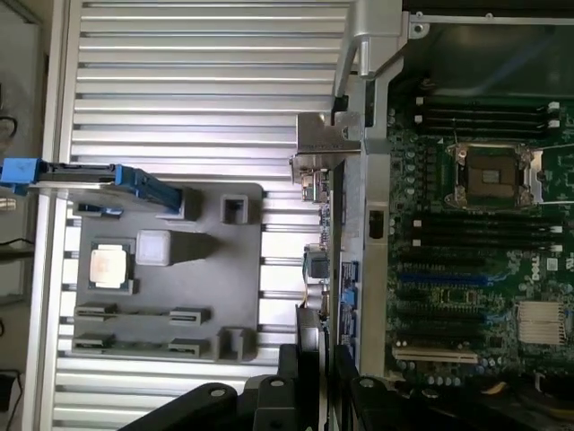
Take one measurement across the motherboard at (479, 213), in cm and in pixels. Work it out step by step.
Real size ≈ 31.2 cm
Edges: (479, 99), (479, 379)
Apparent size = 379 - 99 = 280 px
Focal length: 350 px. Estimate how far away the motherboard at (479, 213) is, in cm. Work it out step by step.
Depth = focal length × real size / apparent size = 350 × 31.2 / 280 = 39.0 cm
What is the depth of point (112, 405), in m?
0.417
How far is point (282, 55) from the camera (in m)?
0.437
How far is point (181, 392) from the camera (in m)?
0.414
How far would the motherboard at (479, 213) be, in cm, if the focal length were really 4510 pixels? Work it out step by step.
Depth = focal length × real size / apparent size = 4510 × 31.2 / 280 = 502.5 cm
